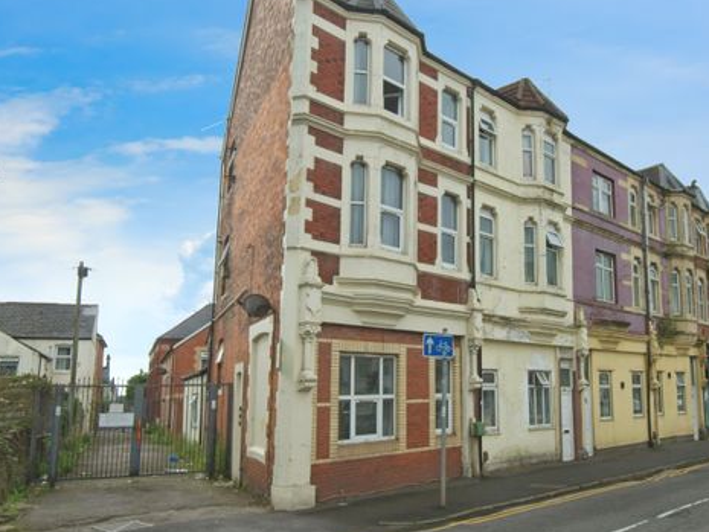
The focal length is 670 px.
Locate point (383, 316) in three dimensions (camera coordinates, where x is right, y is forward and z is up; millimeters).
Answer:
(619, 14452, -1072)

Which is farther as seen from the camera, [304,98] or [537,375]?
[537,375]

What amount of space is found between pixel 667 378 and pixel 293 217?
20.1m

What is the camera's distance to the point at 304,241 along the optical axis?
1341 centimetres

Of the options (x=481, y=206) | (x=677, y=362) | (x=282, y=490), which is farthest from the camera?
(x=677, y=362)

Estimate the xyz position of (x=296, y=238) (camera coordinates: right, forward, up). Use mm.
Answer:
(-1156, 13341, 553)

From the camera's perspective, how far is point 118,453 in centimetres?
2284

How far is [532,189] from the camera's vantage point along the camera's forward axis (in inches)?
784

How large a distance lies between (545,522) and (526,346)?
28.3 ft

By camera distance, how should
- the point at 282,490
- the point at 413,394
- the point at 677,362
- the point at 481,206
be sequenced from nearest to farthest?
the point at 282,490 < the point at 413,394 < the point at 481,206 < the point at 677,362

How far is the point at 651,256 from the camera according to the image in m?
26.7

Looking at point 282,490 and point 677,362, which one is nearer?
point 282,490

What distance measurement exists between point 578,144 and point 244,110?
11351 mm

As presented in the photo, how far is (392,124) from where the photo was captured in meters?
15.1

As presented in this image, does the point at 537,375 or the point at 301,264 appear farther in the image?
the point at 537,375

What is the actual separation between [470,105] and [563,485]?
9882mm

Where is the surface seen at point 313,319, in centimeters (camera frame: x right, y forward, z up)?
(-80, 1308, -103)

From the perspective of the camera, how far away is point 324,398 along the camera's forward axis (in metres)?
13.3

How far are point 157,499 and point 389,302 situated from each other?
6.14 metres

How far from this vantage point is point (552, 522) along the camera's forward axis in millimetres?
11064

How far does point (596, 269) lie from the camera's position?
23.3 meters

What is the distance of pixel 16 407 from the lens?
1997cm

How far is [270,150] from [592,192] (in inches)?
517
